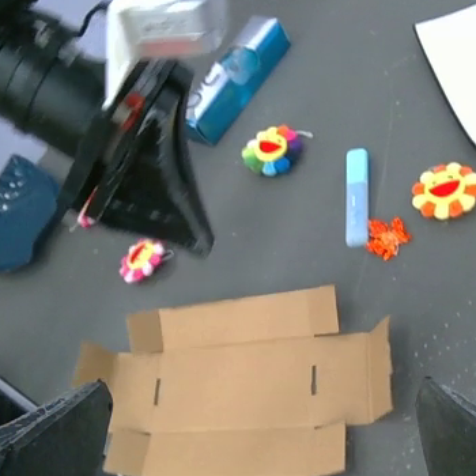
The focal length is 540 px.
<question>Would a person facing the camera need to reach to their left to get the flower toy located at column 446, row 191?
A) no
B) yes</question>
<answer>B</answer>
<question>Is there more horizontal room between the flower toy and the right edge of the photo than between it and the left edge?
A) yes
B) no</question>
<answer>B</answer>
